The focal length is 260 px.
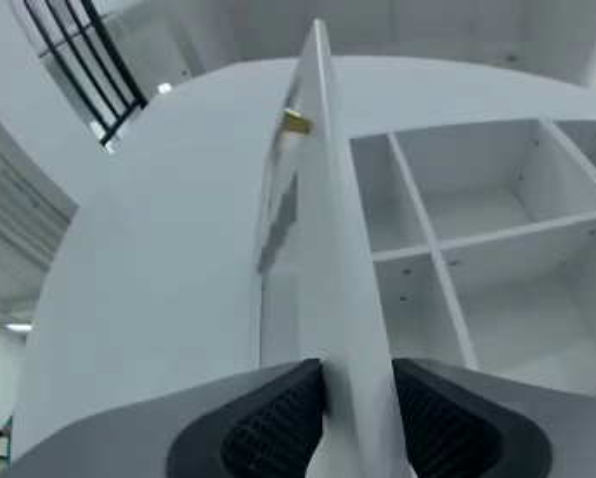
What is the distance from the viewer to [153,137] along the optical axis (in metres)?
1.465

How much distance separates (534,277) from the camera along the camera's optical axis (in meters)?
0.464

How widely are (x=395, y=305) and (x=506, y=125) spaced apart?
0.512 meters

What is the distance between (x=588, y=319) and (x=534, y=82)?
1338mm

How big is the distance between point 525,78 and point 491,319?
1.424 meters

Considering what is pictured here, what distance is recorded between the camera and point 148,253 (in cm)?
87.5

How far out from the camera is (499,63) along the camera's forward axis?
336.8cm

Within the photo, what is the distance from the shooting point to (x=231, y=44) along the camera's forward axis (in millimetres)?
3527

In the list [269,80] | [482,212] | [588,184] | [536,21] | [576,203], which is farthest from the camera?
[536,21]

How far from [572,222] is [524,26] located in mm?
5609

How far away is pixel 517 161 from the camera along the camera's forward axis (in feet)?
1.787

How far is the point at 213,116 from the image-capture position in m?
1.374

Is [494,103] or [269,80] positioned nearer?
[494,103]

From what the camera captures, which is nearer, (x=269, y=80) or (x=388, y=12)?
(x=269, y=80)

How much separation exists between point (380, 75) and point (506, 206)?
103.8cm

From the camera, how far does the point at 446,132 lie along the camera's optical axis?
51.0 cm

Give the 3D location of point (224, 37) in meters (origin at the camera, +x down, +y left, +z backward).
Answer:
(-2.927, 1.194, -3.304)

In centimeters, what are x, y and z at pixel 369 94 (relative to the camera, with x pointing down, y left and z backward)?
(-69.3, -32.1, -111.1)

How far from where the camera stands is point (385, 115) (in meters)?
0.975

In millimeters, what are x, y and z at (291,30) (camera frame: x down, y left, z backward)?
(-3315, 226, -3545)

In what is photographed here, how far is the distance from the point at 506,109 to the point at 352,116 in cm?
69.0

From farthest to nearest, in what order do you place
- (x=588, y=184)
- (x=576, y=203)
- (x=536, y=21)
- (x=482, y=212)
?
1. (x=536, y=21)
2. (x=482, y=212)
3. (x=576, y=203)
4. (x=588, y=184)

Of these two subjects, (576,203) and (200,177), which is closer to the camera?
(576,203)
